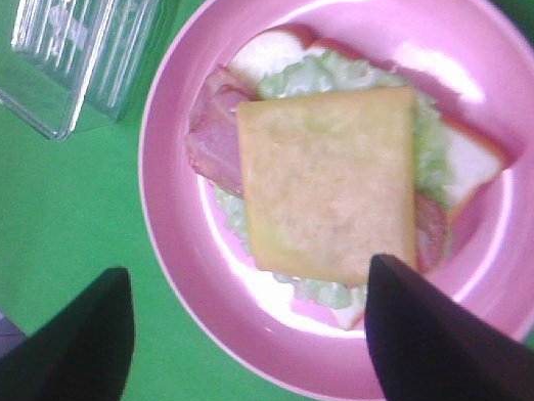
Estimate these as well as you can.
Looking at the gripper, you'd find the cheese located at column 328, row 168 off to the right in this shot.
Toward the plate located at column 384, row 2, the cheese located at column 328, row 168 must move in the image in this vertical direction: up.
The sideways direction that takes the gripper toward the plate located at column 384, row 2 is right.
